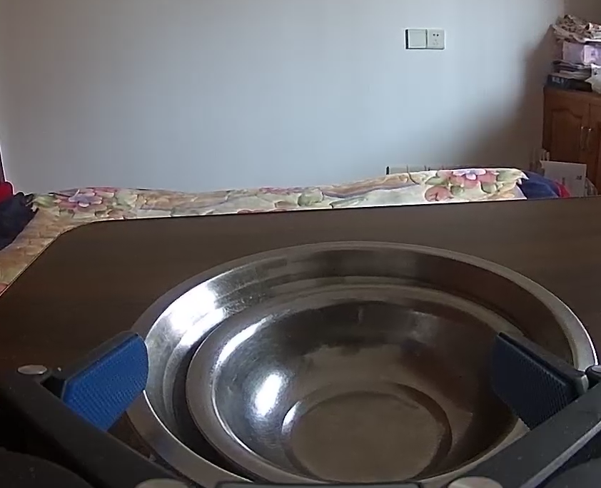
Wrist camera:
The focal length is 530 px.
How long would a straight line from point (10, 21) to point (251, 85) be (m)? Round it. about 1.1 metres
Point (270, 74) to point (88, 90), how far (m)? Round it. about 0.8 metres
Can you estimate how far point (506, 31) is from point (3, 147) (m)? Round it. about 2.2 metres
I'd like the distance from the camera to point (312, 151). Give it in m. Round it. about 2.2 metres
